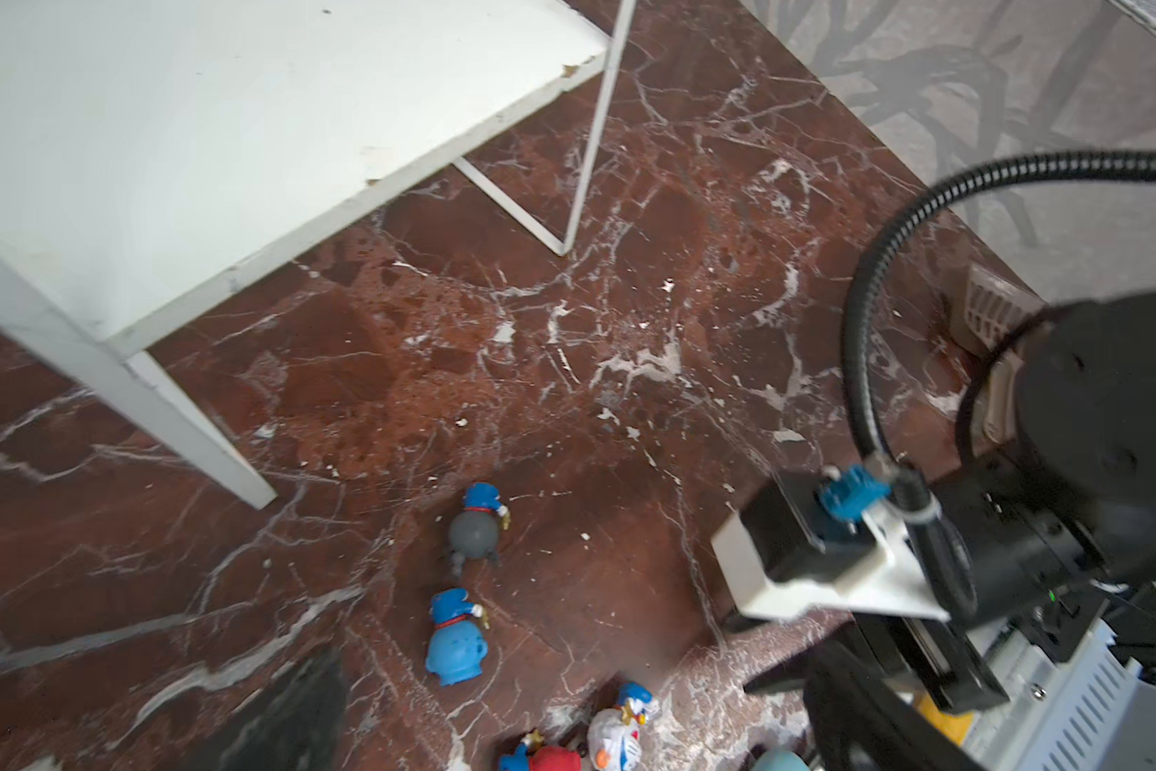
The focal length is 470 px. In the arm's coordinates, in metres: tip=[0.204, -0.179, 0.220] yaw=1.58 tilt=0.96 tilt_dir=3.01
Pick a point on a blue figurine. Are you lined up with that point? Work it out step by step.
Blue figurine: pixel (459, 647)
Where the gripper would land if lowered straight down: (497, 670)
Error right in the picture ≈ -0.023 m
Error up in the picture ≈ 0.011 m
Picture right, in the arm's axes = (cos(yaw), sin(yaw)) = (cos(1.58), sin(1.58)) = (-0.009, 1.000)
Picture up, in the arm's axes = (-sin(yaw), cos(yaw)) = (-1.000, -0.009)
Move = error right · picture right + error up · picture up = -0.023 · (-0.009, 1.000) + 0.011 · (-1.000, -0.009) = (-0.011, -0.023) m
Target = tip + move = (0.204, -0.179) + (-0.011, -0.023) = (0.193, -0.202) m
Distance to move = √((-0.011)² + (-0.023)²) = 0.025 m
Lined up (within 0.02 m)? 0.025 ≥ 0.02, so no
